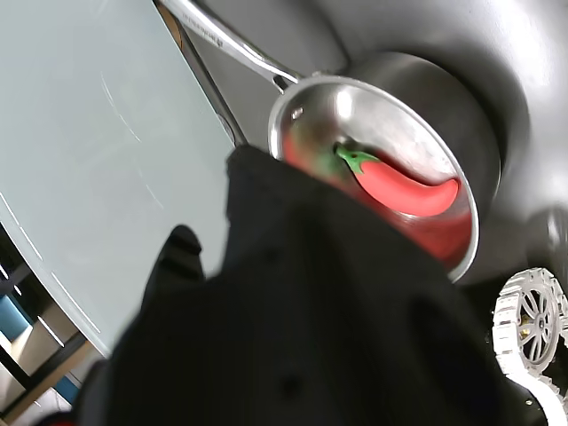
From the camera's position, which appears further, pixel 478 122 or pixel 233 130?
pixel 233 130

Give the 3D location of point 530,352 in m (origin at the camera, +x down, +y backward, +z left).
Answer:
(0.133, -0.276, -0.247)

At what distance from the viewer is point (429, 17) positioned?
25.5cm

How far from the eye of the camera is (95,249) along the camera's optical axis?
0.54 m

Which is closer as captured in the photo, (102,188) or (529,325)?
(529,325)

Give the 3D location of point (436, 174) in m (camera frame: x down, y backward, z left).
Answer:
(-0.041, -0.357, -0.162)

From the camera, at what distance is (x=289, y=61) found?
0.41m

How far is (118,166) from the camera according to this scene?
1.773ft

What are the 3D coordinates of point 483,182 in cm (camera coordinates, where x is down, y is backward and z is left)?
(-2.4, -24.2, -15.0)

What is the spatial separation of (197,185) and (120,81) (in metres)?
0.21

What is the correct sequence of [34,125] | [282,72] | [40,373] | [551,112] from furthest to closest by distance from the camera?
[40,373] > [34,125] > [282,72] > [551,112]

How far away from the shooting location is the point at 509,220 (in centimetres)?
31.9

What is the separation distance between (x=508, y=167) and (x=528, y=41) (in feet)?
0.41

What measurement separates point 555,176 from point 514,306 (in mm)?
122

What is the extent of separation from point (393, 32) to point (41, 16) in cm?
49.9

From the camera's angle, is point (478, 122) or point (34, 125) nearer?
point (478, 122)

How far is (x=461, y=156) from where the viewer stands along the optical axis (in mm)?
223

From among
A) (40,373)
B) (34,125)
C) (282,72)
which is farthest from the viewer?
(40,373)

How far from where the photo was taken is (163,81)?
1.824ft

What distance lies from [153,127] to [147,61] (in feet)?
0.36

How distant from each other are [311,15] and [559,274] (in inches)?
14.66

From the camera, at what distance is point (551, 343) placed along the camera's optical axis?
28.6 centimetres

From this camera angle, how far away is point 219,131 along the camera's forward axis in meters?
0.61
